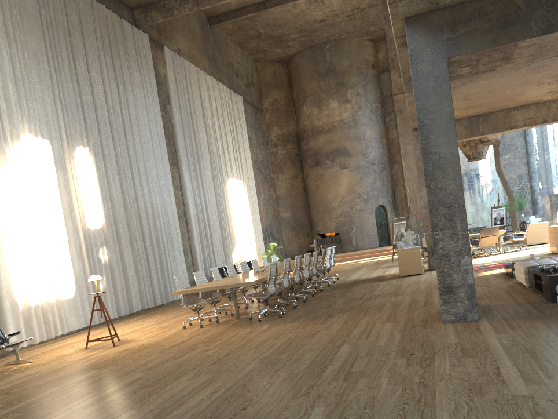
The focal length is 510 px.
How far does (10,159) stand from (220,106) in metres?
13.0

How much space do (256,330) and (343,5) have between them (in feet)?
66.2

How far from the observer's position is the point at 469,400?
3.53 meters

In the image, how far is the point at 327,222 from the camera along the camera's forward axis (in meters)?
28.6

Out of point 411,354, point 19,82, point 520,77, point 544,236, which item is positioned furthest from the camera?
point 544,236

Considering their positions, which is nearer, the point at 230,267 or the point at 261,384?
the point at 261,384

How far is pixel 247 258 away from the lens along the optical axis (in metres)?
22.5

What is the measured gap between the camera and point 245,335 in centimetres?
781

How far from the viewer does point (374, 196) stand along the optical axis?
28077 millimetres

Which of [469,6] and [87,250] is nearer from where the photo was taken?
[469,6]

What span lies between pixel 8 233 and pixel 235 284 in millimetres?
4926

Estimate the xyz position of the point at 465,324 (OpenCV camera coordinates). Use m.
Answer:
(2.32, 1.42, 6.19)

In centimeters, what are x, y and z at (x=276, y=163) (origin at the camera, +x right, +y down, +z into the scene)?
(-15, -255, 2959)

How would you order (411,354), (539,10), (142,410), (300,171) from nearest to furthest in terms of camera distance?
(142,410), (411,354), (539,10), (300,171)

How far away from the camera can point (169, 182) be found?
55.8ft

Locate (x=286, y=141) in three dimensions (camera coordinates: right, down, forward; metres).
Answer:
(0.42, -3.85, 30.00)

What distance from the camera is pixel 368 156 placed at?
28.2m

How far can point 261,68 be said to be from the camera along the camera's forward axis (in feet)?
98.3

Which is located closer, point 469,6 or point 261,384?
point 261,384

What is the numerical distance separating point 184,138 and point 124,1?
4537 mm

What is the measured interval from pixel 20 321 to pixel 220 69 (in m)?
16.7

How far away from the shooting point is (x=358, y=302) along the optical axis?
31.6 ft

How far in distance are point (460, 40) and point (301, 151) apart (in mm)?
23907
